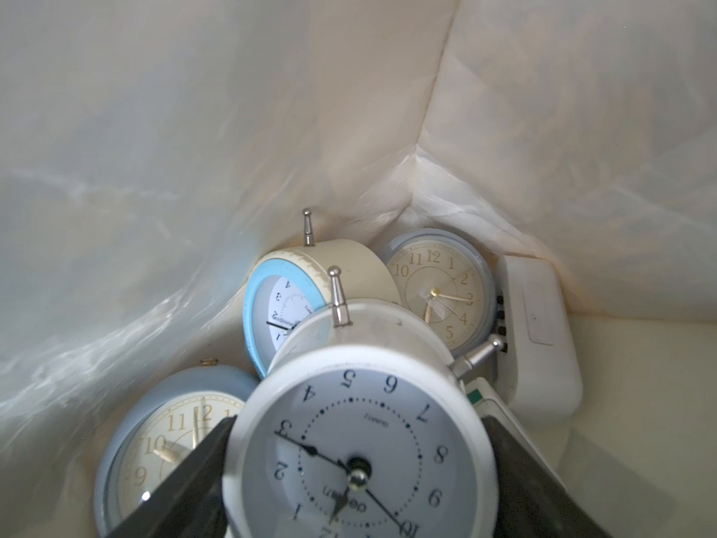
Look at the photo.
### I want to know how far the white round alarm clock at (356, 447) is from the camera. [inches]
Its depth is about 3.3in.

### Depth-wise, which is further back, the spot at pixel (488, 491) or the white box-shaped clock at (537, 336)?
The white box-shaped clock at (537, 336) is farther.

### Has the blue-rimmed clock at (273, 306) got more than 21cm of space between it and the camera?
no

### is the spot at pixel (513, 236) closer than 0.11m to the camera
no

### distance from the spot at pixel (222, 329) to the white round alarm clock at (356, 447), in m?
That's roughly 0.124m.

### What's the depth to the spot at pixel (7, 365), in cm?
It's roughly 8.5cm from the lens.

